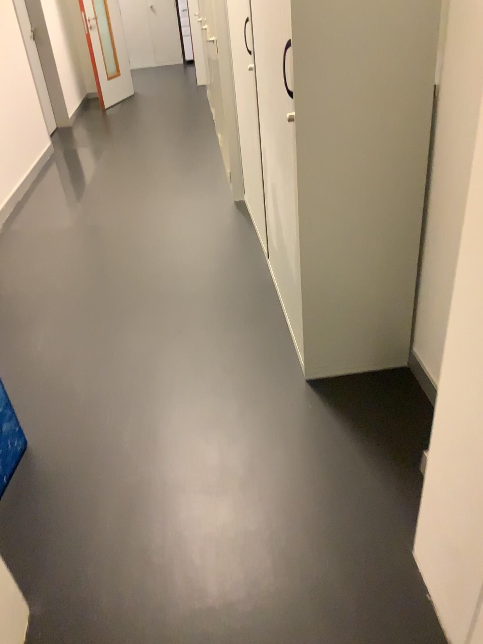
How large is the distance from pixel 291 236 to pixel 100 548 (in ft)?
3.97

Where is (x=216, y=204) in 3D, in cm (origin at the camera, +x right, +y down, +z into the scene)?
(-17, -76, 368)

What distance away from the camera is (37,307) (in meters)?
2.69

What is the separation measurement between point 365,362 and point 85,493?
1.10 m

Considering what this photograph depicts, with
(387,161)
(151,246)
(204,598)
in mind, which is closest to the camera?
(204,598)

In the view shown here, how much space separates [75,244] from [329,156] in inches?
84.1

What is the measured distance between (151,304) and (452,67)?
5.49 feet

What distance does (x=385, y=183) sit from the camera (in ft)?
5.49

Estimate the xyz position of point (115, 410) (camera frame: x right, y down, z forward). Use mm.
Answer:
(-463, 353, 1990)

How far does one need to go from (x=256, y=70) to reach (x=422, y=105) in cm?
85

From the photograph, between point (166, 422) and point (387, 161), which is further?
point (166, 422)

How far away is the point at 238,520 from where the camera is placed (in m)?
1.54

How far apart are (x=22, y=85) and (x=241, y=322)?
3250 mm

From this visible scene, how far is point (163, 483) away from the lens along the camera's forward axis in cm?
168

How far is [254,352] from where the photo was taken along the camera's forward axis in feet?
7.27

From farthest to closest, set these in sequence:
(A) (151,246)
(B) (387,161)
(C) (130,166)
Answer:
1. (C) (130,166)
2. (A) (151,246)
3. (B) (387,161)

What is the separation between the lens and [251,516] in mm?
1551

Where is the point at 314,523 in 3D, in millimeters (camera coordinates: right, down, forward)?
(209, 586, 1508)

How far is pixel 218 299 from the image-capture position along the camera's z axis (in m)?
2.59

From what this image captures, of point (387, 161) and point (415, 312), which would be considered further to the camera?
point (415, 312)

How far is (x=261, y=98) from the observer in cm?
211

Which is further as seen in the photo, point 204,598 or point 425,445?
point 425,445

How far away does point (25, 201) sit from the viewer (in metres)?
4.05
